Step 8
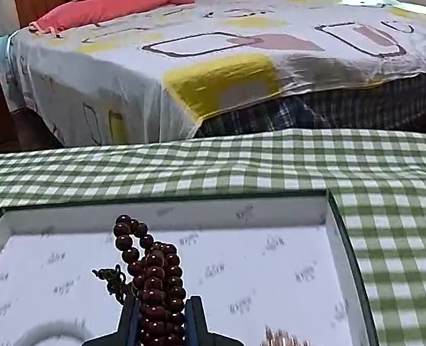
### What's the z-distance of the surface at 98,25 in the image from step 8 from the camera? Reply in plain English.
Roughly 173.8 cm.

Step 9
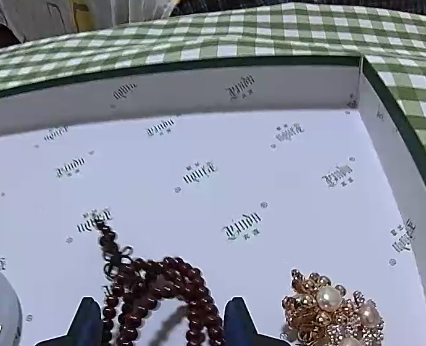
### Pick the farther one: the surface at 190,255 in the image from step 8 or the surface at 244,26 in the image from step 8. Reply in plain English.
Probably the surface at 244,26 in the image from step 8.

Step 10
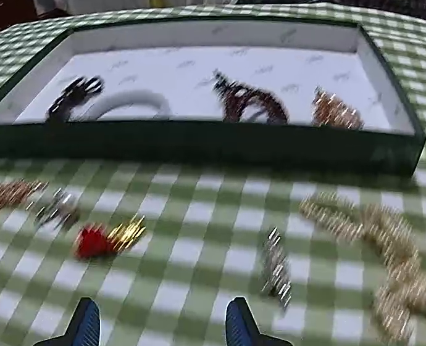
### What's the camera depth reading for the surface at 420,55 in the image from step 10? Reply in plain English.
38.3 cm, roughly.

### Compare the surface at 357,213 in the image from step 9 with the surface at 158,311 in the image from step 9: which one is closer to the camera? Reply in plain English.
The nearer one is the surface at 158,311 in the image from step 9.

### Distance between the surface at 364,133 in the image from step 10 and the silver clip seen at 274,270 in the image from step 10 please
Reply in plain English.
I'd say 9.8 cm.

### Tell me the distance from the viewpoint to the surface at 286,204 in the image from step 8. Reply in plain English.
It's about 33.4 cm away.

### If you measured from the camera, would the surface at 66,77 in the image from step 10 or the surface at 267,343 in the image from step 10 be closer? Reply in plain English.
the surface at 267,343 in the image from step 10

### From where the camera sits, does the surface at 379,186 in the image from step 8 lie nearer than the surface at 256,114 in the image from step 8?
yep

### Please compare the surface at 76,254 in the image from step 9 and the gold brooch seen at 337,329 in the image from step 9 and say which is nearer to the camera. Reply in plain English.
The gold brooch seen at 337,329 in the image from step 9 is closest.

